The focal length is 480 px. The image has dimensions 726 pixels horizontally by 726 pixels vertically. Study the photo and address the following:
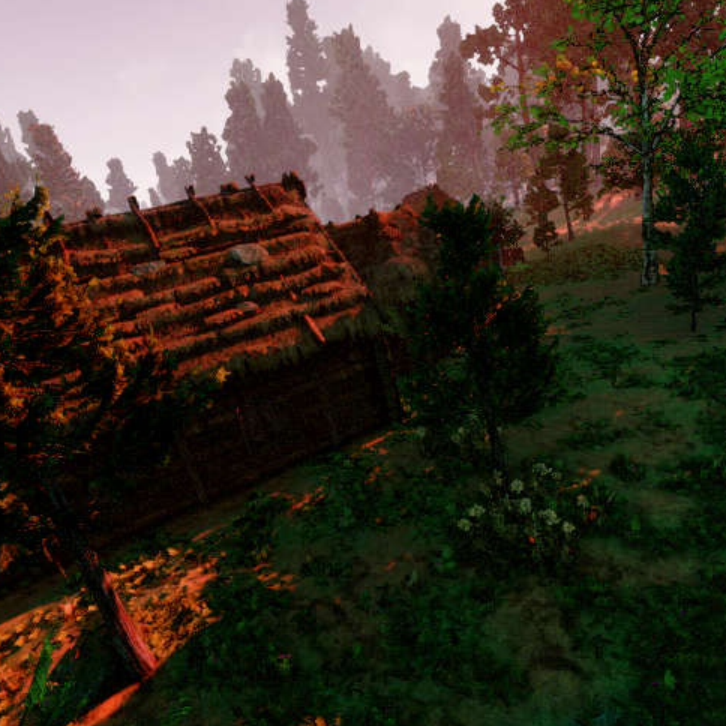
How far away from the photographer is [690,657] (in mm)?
5729

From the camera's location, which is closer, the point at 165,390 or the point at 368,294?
the point at 165,390

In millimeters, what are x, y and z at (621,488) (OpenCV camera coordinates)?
(5237, 2569, 9558)

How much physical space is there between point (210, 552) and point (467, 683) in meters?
6.42

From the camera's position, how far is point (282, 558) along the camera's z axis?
9.82m

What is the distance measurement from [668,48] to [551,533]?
192 feet

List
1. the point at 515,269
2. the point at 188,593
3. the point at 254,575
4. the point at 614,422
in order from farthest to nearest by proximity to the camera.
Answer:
the point at 515,269, the point at 614,422, the point at 254,575, the point at 188,593

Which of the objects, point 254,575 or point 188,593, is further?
point 254,575

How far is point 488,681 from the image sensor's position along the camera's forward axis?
605 cm

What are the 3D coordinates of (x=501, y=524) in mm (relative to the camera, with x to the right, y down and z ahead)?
(2388, 2807, 8100)

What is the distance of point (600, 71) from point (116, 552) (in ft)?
91.8

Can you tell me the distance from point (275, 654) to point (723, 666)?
574cm

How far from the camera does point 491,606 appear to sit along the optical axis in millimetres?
7304

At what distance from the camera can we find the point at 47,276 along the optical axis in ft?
23.0

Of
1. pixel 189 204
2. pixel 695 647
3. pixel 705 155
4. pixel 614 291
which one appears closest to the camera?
pixel 695 647

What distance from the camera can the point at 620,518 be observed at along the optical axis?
8.60 meters

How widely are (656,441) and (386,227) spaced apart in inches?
516

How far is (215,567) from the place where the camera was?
381 inches

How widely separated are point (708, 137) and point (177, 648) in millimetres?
28597

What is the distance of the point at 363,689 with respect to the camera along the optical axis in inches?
250

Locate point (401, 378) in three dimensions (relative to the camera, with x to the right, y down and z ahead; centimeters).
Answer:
(156, 72, 1973)

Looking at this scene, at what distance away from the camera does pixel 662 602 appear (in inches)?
255

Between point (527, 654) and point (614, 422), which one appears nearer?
point (527, 654)
